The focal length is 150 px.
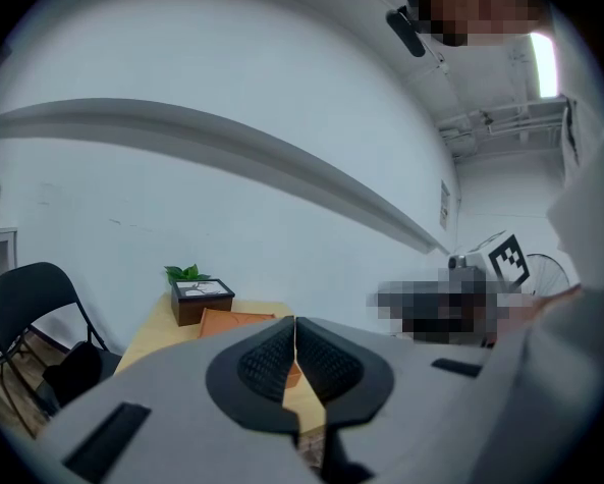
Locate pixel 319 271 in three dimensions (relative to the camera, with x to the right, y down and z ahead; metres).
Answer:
(0.108, 0.183, 0.938)

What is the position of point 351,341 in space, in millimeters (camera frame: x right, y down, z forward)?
(27, 52, 71)

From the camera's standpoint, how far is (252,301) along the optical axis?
76.4 centimetres

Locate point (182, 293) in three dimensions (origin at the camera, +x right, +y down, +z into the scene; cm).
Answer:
(-39.8, 17.6, 42.1)

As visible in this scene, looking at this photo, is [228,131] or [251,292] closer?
[228,131]

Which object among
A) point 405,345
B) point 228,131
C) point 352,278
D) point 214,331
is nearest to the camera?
point 405,345

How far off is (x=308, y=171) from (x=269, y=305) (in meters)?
0.768

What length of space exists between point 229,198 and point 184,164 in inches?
10.55

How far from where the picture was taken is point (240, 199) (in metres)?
0.686

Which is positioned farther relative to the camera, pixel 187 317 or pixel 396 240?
pixel 396 240

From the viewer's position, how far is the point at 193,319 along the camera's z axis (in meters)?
0.428

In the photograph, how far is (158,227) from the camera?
20.95 inches

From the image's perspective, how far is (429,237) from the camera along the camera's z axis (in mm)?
1505

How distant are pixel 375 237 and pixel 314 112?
0.952m

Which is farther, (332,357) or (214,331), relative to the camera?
(214,331)

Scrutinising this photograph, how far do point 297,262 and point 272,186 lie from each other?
43.3 centimetres

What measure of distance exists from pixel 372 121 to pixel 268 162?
2.601 feet

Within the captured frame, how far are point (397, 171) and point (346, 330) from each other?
129.8 cm

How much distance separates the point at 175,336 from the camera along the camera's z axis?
13.75 inches

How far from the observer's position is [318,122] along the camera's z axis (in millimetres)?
656

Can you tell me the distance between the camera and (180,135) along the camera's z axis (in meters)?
0.513

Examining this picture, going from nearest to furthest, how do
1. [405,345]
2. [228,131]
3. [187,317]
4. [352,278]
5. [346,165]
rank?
1. [405,345]
2. [187,317]
3. [228,131]
4. [346,165]
5. [352,278]

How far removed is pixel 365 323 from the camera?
1.255 metres
